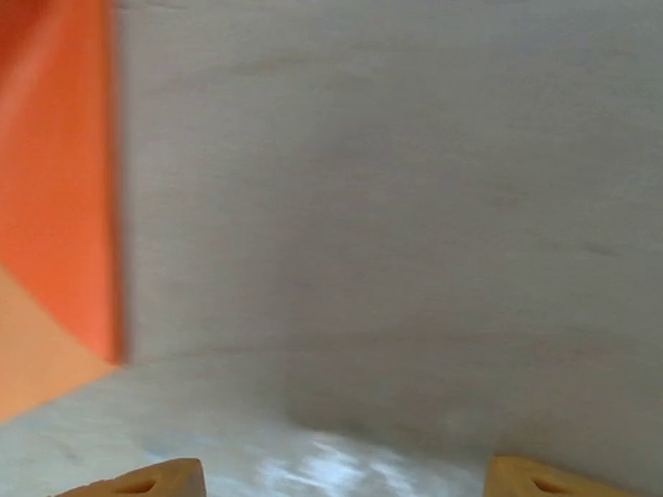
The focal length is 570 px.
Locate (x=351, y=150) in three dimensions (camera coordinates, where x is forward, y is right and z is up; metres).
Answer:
(0.089, 0.003, 0.015)

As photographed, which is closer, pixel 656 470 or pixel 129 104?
pixel 656 470

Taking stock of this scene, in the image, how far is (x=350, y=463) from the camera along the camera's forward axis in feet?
0.330

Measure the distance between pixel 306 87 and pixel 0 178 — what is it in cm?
6.7

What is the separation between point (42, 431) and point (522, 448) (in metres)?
0.110

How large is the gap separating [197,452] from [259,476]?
15 mm

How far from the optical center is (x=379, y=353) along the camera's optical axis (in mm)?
94

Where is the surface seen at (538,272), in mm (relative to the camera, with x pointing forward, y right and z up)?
(81, 30, -3)

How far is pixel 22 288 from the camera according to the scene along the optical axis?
0.121m

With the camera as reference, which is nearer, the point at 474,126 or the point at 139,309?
the point at 474,126

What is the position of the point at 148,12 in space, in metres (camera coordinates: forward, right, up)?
(0.098, -0.031, 0.040)

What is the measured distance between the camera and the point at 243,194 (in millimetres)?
98

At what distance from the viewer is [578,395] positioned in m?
0.082

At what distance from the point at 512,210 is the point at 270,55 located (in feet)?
0.144

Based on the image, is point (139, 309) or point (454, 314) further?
point (139, 309)

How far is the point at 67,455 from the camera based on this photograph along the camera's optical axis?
0.132 meters

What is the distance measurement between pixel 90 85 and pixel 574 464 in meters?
0.103

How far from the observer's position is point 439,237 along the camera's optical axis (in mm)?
86

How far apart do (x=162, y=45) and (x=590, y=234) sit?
0.075 m

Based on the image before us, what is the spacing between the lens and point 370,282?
92 mm

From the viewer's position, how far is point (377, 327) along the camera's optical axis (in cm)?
9.3
